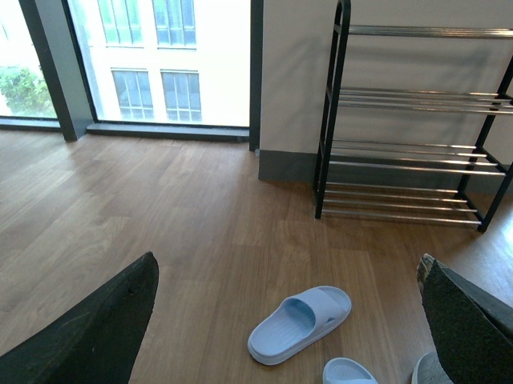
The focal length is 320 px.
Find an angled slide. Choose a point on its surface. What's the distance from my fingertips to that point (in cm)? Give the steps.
Where the fingertips would meet: pixel (284, 263), depth ≈ 10.2 cm
Angled slide: pixel (300, 324), depth ≈ 63.4 cm
Ahead = object depth - fingertip depth = 63.4 - 10.2 = 53.2 cm
Right of the fingertips ≈ 8.0 cm
Down from the fingertips ≈ 23.3 cm
Total distance = sqrt(ahead^2 + right^2 + down^2) = sqrt(53.2^2 + 8.0^2 + 23.3^2) = 58.6 cm
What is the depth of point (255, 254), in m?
0.838
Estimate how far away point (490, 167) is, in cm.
103.3
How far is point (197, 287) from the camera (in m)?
0.748
